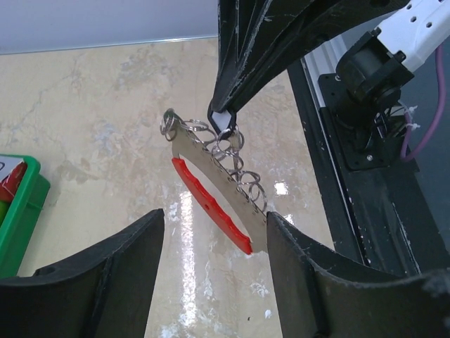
Q1. Tell me how far into the scene the green basket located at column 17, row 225 sits, measured from the camera. Give it in inches. Roughly is fine.
A1. 14 inches

Q2. Is the green basket sitting left or right of the fingertips?
A2. left

